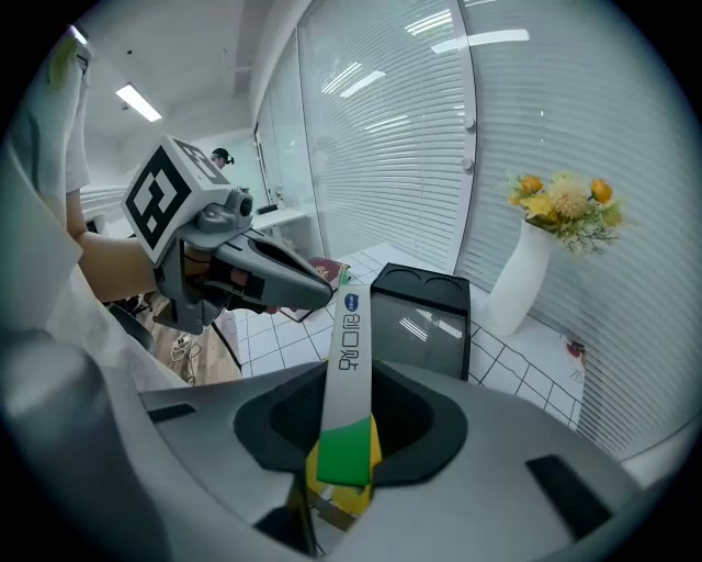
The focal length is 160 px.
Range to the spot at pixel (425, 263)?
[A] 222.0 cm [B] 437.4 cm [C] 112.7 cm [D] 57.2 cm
D
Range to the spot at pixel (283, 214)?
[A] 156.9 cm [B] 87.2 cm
A
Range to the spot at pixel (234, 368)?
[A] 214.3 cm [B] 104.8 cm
B
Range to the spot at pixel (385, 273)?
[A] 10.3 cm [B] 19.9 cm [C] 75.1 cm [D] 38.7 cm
D
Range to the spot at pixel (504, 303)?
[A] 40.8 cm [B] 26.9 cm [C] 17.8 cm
B
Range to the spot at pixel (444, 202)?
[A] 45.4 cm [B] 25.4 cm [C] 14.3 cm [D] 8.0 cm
A
